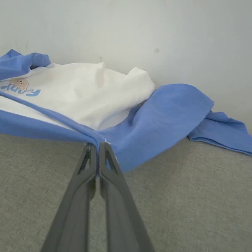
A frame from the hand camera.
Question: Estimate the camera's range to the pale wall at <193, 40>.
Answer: Roughly 346 mm.

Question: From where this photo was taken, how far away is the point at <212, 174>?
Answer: Roughly 236 mm.

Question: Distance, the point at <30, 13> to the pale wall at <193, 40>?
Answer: Roughly 359 mm.

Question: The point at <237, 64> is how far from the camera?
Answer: Roughly 357 mm.

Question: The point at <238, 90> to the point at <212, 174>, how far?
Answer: Roughly 237 mm.

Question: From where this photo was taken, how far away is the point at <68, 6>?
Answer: Roughly 348 mm.

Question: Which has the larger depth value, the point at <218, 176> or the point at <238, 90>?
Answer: The point at <238, 90>.

